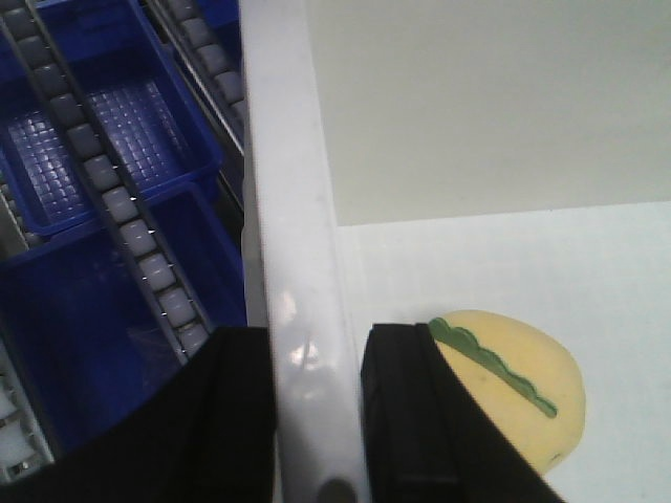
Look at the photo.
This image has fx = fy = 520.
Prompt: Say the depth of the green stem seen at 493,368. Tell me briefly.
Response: The distance between the lens and the green stem seen at 493,368 is 10.4 inches.

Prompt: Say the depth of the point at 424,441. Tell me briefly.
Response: The distance between the lens and the point at 424,441 is 2.9 inches.

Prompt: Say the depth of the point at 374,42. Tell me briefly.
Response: The distance between the lens and the point at 374,42 is 8.0 inches.

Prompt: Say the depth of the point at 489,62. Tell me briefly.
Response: The distance between the lens and the point at 489,62 is 8.9 inches.

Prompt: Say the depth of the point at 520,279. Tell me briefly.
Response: The distance between the lens and the point at 520,279 is 13.8 inches.

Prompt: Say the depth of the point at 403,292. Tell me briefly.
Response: The distance between the lens and the point at 403,292 is 13.3 inches.

